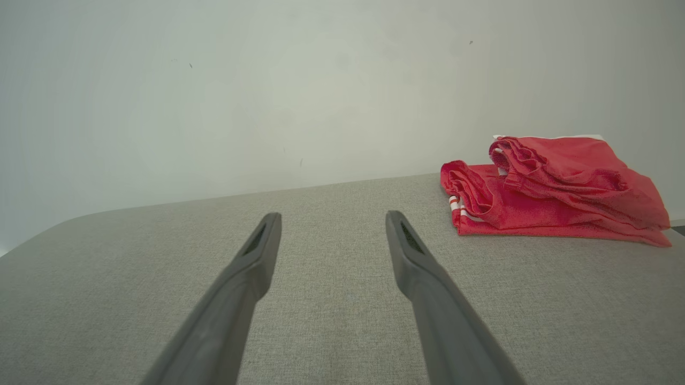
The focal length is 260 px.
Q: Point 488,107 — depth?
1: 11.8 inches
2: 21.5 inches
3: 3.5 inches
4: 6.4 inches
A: 2: 21.5 inches
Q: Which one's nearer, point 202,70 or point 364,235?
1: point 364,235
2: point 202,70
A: 1: point 364,235
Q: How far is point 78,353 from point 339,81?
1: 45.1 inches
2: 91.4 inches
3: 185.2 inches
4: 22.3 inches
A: 4: 22.3 inches
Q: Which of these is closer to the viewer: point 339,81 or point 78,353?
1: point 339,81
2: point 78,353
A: 2: point 78,353
